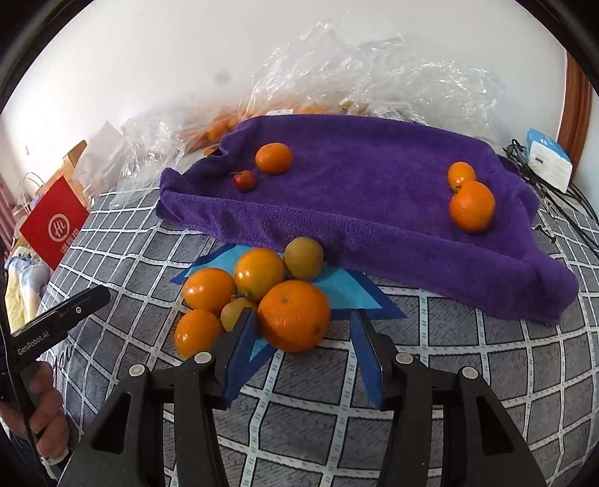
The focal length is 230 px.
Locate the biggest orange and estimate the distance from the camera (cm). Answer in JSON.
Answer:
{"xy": [294, 315], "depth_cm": 11.1}

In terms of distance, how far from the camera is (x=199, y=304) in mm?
130

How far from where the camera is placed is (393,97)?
268mm

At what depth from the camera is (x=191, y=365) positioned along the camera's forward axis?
0.214 feet

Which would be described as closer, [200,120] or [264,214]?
[264,214]

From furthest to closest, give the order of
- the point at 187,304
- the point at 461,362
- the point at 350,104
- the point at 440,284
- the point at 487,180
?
1. the point at 350,104
2. the point at 487,180
3. the point at 187,304
4. the point at 440,284
5. the point at 461,362

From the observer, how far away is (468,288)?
0.12 metres

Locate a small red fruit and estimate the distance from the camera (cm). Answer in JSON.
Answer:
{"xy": [244, 181], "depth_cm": 21.6}

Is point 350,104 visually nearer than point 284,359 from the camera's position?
No

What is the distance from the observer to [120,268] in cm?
18.6

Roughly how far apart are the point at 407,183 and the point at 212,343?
0.694 feet

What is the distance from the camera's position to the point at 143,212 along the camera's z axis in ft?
0.80

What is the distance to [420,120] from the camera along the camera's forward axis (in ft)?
0.81

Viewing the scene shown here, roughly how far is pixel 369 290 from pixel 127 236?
0.898 feet

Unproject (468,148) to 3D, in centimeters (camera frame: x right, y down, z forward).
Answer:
(19.9, -12.9, 20.5)

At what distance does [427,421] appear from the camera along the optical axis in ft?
0.14

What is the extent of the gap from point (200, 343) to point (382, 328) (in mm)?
105

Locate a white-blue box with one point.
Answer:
[548,159]

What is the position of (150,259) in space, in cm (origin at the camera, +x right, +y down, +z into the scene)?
(-15.0, 0.4, 18.9)

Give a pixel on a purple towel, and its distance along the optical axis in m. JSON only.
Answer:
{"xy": [367, 195], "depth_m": 0.196}

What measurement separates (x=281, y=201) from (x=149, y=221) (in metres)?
0.17
